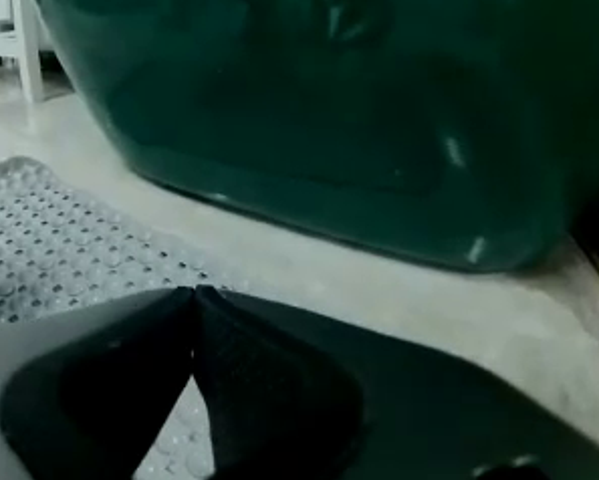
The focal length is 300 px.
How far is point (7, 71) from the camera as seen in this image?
934 millimetres

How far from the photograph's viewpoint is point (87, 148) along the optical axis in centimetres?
49.0

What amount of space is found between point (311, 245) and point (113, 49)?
14.63 inches

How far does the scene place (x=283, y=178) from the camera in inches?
14.60

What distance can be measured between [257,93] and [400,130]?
151 millimetres

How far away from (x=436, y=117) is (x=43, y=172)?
1.883 ft

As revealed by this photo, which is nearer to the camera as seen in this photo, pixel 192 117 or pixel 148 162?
pixel 192 117

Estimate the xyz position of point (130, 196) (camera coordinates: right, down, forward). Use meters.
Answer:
(-0.257, -0.056, 0.418)

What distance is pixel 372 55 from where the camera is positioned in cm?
24.6

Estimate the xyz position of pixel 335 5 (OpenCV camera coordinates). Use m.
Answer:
(0.045, -0.196, 0.219)

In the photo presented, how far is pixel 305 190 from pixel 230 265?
4.95 inches

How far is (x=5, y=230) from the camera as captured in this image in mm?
281

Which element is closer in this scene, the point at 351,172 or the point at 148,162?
the point at 351,172

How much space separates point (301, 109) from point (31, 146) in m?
0.586

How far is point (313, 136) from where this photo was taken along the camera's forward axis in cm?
31.9

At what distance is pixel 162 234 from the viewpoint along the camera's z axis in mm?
357

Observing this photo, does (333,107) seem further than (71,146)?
No

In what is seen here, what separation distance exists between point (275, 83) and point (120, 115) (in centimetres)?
26.0

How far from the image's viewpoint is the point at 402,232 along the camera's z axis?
0.392m

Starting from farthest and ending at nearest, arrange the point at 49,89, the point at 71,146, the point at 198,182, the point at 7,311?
the point at 49,89, the point at 71,146, the point at 198,182, the point at 7,311

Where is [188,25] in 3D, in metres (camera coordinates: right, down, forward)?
(-0.106, -0.220, 0.246)

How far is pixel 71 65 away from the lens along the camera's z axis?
12.69 inches

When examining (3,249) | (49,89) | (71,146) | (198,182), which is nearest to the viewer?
(3,249)
